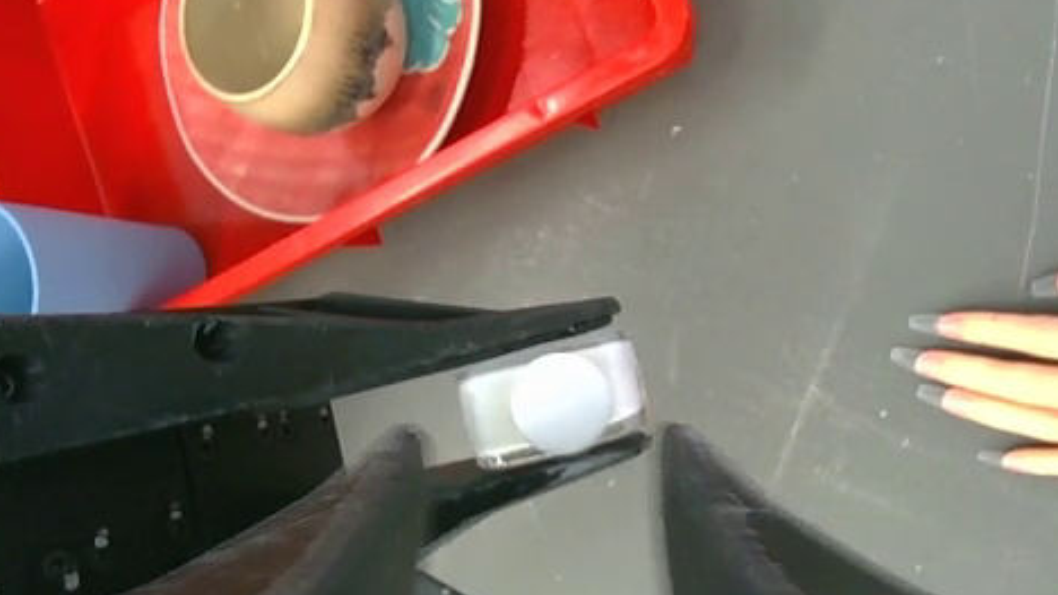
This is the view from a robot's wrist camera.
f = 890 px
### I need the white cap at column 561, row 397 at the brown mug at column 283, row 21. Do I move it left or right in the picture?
left

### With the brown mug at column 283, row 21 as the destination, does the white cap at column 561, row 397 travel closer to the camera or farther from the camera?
farther

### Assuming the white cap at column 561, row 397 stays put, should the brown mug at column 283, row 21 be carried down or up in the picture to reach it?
down

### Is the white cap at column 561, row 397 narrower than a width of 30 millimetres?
yes

